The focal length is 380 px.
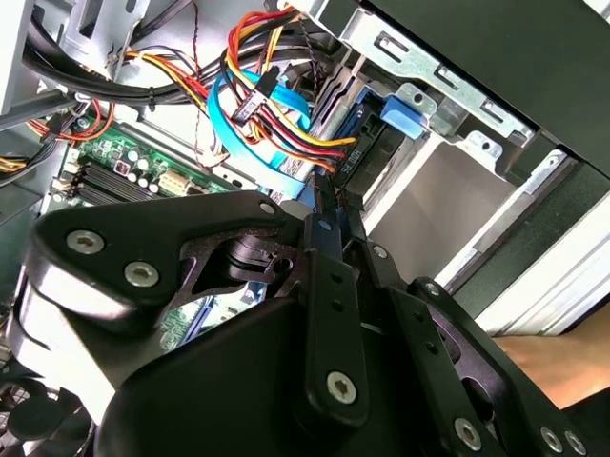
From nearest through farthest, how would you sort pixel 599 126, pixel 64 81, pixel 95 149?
pixel 599 126, pixel 64 81, pixel 95 149

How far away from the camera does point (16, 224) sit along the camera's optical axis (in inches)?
12.25

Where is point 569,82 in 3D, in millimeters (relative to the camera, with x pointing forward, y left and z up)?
(131, -94, 51)

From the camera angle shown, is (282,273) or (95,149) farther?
(95,149)

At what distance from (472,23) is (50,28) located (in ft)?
0.929

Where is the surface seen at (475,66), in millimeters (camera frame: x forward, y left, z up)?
(129, -59, 55)

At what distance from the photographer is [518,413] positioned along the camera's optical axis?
84mm

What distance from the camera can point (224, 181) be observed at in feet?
1.055

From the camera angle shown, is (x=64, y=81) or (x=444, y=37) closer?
(x=444, y=37)

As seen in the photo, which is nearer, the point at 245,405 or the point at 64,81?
the point at 245,405

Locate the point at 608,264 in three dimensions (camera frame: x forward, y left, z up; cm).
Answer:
(37.6, -30.7, -3.8)

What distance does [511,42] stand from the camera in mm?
126

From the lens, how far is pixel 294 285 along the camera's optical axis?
0.316ft

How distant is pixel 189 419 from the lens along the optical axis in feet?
0.184

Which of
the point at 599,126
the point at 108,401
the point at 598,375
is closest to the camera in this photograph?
the point at 108,401

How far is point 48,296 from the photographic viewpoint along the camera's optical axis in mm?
67

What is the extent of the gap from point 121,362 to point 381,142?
0.427ft

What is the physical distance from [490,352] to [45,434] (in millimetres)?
350

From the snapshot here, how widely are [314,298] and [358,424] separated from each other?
2.8 cm

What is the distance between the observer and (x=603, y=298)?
1.345 feet

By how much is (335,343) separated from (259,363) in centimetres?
1.5

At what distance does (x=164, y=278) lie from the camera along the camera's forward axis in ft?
0.233

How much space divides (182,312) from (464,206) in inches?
11.38
